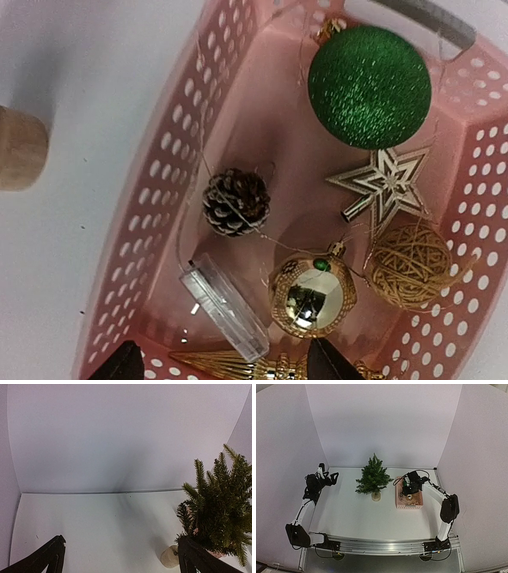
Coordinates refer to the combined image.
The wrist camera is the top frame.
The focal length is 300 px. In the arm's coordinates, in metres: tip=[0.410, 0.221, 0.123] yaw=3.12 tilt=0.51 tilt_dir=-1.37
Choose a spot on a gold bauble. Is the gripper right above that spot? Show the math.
Gold bauble: pixel (310, 296)
Spot straight below the gripper: (244, 284)
Offset right in the image ≈ 0.041 m
Offset up in the image ≈ 0.002 m
Image right, in the arm's axes = (cos(yaw), sin(yaw)) = (cos(3.12), sin(3.12)) = (-1.000, 0.022)
Image up, in the arm's axes = (-sin(yaw), cos(yaw)) = (-0.022, -1.000)
Move = offset right * image right + offset up * image up = 0.041 * (-1.000, 0.022) + 0.002 * (-0.022, -1.000) = (-0.041, -0.001) m
New position = tip + move = (0.410, 0.221) + (-0.041, -0.001) = (0.369, 0.220) m
Distance to move = sqrt((-0.041)^2 + (-0.001)^2) = 0.041 m
Lined up (within 0.02 m)? 0.041 >= 0.02, so no
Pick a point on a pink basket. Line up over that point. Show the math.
Pink basket: pixel (159, 223)
Spot straight below the gripper: (244, 284)
Offset right in the image ≈ -0.051 m
Offset up in the image ≈ 0.045 m
Image right, in the arm's axes = (cos(yaw), sin(yaw)) = (cos(3.12), sin(3.12)) = (-1.000, 0.022)
Image up, in the arm's axes = (-sin(yaw), cos(yaw)) = (-0.022, -1.000)
Move = offset right * image right + offset up * image up = -0.051 * (-1.000, 0.022) + 0.045 * (-0.022, -1.000) = (0.050, -0.046) m
New position = tip + move = (0.410, 0.221) + (0.050, -0.046) = (0.460, 0.175) m
Distance to move = sqrt(0.050^2 + (-0.046)^2) = 0.068 m
Lined up to begin with (within 0.02 m)? 0.068 >= 0.02, so no
